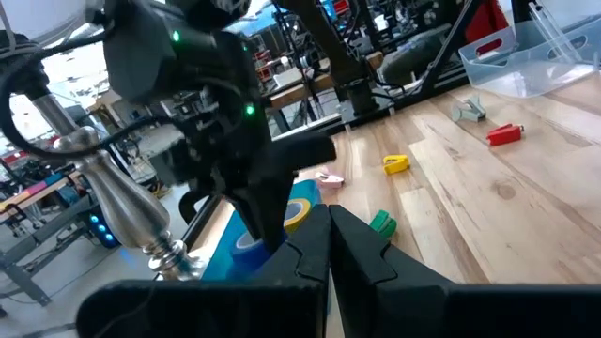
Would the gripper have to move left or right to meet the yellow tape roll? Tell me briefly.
Going by the photo, left.

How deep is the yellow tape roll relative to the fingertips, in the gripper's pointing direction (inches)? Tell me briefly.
That'd be 11.0 inches.

